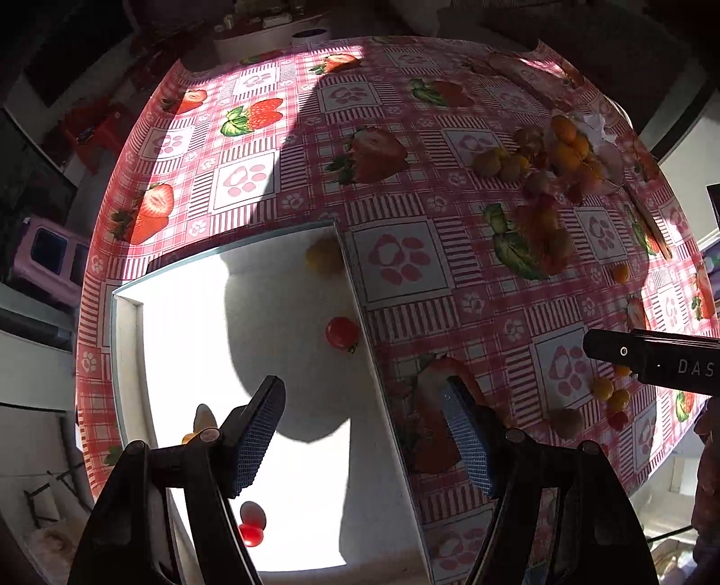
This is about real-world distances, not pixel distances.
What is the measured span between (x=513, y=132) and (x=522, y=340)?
0.27 metres

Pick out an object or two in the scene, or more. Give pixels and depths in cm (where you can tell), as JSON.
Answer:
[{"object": "white tray", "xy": [311, 382], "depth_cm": 18.7}, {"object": "red cherry tomato", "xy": [342, 332], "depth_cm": 18.2}, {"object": "small yellow fruit", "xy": [191, 435]}]

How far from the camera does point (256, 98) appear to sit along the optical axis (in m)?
0.29

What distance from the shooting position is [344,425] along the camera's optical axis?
0.586 ft

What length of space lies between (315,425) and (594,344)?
187 millimetres

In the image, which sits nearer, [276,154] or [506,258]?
[506,258]

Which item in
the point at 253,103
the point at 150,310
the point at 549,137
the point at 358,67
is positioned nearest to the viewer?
the point at 150,310

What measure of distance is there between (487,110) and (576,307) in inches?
10.99

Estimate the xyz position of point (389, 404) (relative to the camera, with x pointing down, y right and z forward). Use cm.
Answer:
(6.8, 1.9, 18.6)

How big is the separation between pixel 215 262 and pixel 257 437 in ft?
0.52

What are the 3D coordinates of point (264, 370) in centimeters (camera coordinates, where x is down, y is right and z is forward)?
(4.6, -7.1, 18.8)

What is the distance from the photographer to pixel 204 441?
68 mm

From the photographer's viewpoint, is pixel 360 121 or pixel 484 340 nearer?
pixel 484 340

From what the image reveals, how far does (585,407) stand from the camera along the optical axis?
17.8cm

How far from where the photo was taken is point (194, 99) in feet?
0.98

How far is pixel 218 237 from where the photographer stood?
0.737ft

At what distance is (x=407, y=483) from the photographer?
140 mm

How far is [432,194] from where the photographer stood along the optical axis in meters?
0.23
